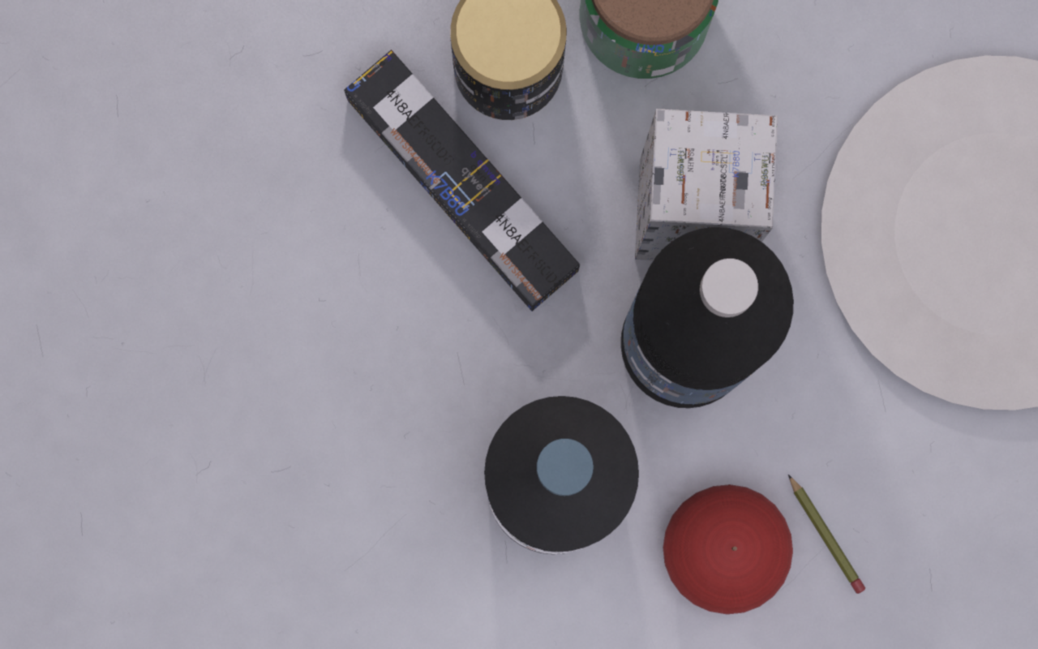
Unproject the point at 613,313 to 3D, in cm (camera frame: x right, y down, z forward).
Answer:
(6.3, -0.7, 157.2)

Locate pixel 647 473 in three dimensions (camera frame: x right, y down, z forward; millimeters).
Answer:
(86, 99, 1560)

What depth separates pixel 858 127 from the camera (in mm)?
1571

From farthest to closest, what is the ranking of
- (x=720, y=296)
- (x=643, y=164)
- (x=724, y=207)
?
1. (x=643, y=164)
2. (x=724, y=207)
3. (x=720, y=296)

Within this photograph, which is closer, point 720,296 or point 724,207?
point 720,296

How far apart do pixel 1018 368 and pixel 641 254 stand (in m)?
0.26

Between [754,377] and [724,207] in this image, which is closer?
[724,207]

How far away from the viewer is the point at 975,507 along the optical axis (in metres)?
1.56

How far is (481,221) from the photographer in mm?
1539

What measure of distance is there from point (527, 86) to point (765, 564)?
0.34 meters

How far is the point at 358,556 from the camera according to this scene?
5.097 ft

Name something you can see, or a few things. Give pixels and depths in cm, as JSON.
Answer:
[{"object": "can", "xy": [508, 54], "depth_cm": 147.8}]

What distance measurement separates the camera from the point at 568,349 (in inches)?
61.77

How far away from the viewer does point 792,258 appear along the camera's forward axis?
157.6cm

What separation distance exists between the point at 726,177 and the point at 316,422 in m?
0.34

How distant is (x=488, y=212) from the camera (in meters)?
1.54

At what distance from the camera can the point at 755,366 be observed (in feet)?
4.37

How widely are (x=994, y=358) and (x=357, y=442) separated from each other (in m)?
0.43
